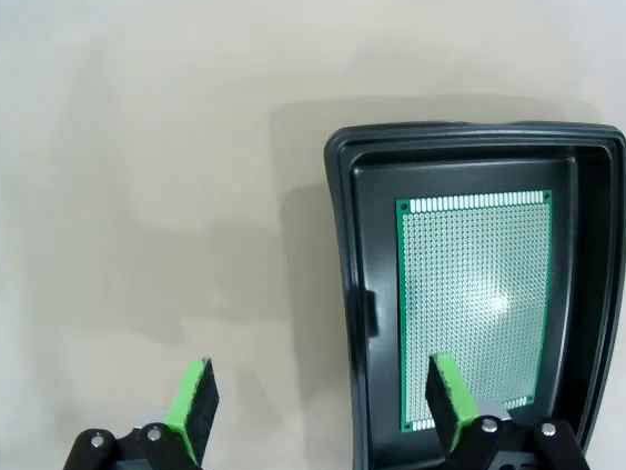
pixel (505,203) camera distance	17 centimetres
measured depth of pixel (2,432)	18 centimetres
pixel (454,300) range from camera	18 centimetres
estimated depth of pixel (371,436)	18 centimetres
